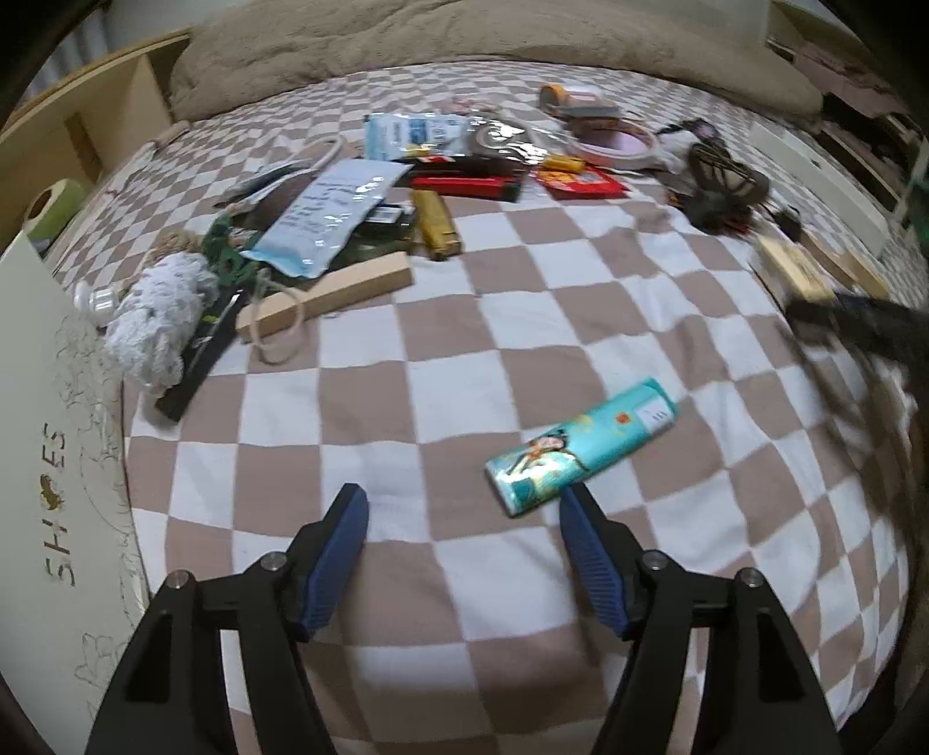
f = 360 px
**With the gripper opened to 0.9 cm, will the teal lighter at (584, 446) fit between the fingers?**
no

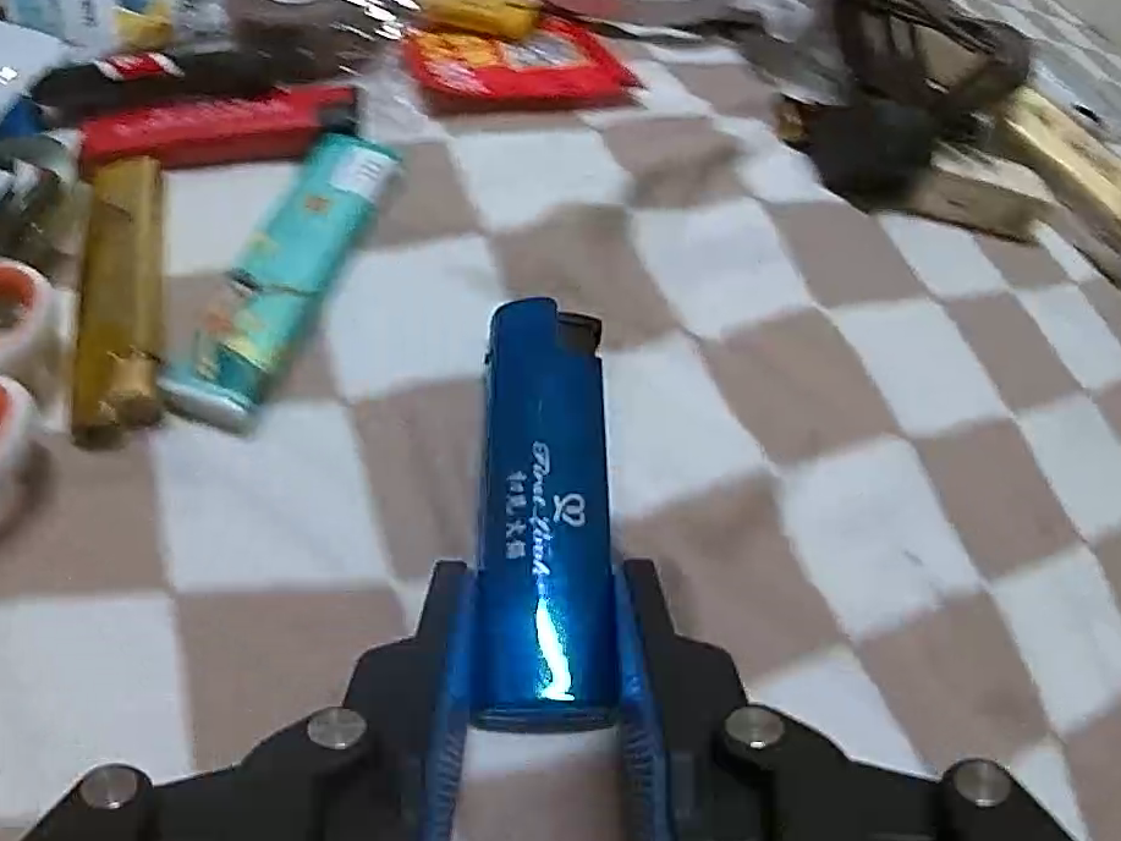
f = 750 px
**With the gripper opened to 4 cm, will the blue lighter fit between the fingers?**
yes

